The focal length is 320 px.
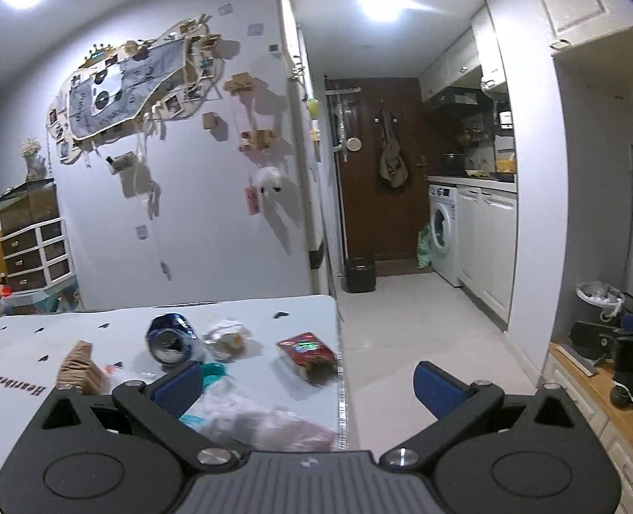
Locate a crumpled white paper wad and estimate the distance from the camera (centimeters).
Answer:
(228, 335), 44.6 centimeters

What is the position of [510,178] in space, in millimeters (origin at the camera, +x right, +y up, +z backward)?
(1053, 452, -1476)

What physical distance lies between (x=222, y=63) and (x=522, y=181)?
1432mm

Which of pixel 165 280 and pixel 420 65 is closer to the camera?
pixel 165 280

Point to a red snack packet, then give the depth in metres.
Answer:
(309,354), 0.387 metres

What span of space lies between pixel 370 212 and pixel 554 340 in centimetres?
228.4

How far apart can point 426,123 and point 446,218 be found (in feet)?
3.821

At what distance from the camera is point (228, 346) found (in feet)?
1.474

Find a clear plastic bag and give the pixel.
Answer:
(262, 418)

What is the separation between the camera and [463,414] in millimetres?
72

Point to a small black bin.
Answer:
(358,273)

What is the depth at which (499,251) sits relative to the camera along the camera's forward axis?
5.579 ft

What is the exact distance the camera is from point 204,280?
1211mm

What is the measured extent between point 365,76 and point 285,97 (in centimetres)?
229.4

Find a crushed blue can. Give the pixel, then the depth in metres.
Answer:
(172, 337), 0.427 metres

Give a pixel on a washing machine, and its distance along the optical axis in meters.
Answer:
[444,230], 2.543 meters

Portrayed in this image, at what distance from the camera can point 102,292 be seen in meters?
1.245

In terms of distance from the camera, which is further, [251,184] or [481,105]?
[481,105]

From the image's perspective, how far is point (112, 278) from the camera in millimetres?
1228

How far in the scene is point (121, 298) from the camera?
1.249 meters

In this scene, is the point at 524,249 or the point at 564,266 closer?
the point at 564,266

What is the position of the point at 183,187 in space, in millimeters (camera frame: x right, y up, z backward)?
(-501, 272, -1120)

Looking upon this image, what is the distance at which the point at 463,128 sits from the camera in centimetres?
278.1
